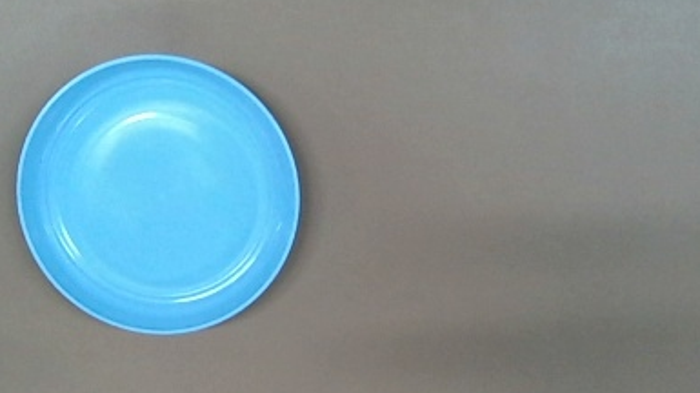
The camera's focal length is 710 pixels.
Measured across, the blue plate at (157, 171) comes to 20.0 cm.
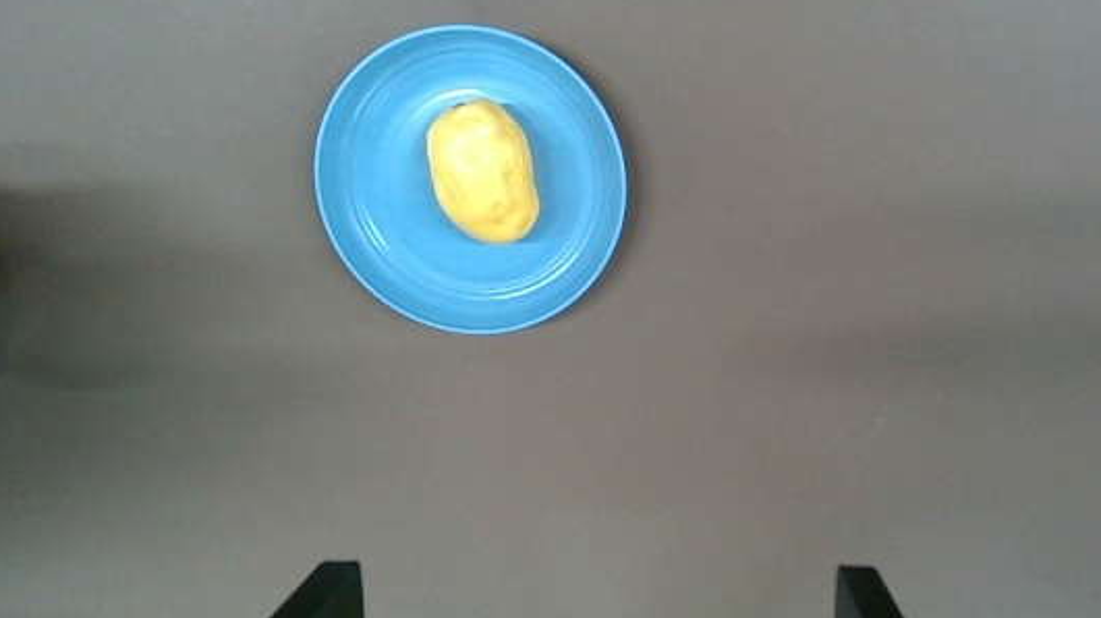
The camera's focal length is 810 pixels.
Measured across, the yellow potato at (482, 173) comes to 6.0 cm.
